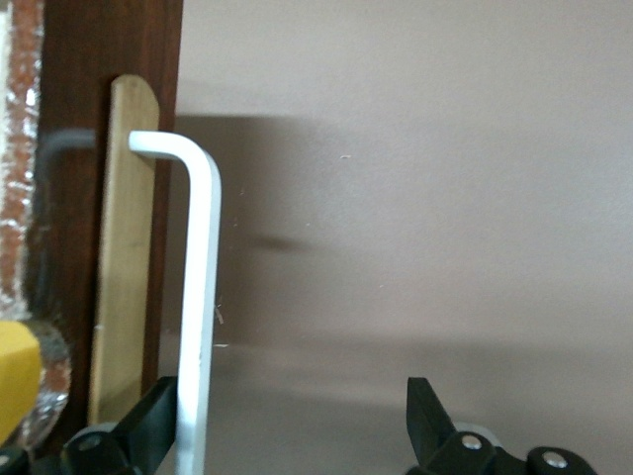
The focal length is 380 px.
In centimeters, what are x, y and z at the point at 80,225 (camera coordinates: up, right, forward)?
(0.6, -8.0, 12.7)

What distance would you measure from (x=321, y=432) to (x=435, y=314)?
0.393 feet

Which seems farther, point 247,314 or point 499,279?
point 247,314

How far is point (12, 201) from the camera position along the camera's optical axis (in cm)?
10.9

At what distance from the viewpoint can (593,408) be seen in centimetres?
25.7

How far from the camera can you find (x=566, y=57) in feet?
0.85

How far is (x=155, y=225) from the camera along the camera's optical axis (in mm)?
163

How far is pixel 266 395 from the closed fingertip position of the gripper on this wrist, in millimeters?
133

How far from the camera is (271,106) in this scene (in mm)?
284

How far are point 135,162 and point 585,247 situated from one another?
27.7 cm

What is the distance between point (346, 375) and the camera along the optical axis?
27.7cm

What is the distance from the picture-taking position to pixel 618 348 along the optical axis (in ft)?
0.84

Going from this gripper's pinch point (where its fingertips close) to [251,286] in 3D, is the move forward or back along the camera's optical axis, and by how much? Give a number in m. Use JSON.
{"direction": "forward", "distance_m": 0.121}

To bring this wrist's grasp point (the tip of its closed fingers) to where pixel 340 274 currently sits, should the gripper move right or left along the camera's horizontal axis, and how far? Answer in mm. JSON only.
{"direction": "right", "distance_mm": 26}

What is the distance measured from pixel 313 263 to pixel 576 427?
0.21 m

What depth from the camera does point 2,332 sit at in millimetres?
107

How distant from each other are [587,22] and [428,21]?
4.12 inches

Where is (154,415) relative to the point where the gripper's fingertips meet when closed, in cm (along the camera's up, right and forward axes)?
(0.4, -4.5, -3.7)

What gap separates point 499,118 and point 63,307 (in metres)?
0.27

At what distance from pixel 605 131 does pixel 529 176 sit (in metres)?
0.06

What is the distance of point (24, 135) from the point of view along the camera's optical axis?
0.11m

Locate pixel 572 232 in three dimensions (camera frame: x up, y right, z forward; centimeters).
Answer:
(0.7, 17.2, 25.9)

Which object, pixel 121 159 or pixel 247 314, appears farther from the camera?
pixel 247 314

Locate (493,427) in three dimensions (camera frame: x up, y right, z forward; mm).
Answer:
(-130, 121, 265)

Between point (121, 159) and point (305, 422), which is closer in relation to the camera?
point (121, 159)
